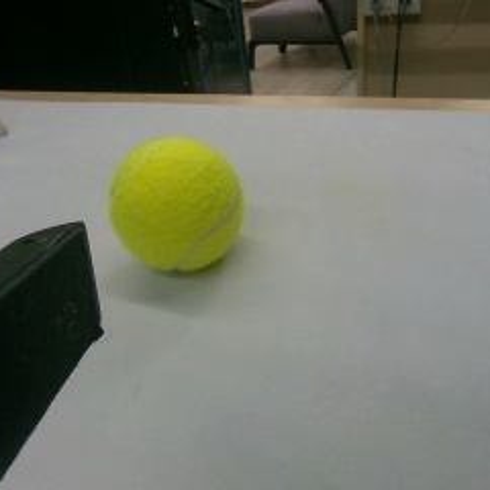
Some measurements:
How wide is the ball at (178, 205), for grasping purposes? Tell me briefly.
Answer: In reality, the ball at (178, 205) is 6.1 centimeters wide.
